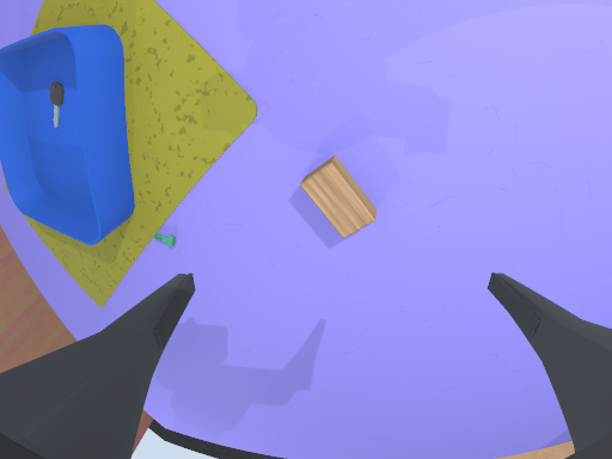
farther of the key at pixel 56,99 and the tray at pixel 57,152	tray
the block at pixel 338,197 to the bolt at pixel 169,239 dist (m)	0.170
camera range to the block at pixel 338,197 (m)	0.197
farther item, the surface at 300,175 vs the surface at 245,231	surface at 245,231
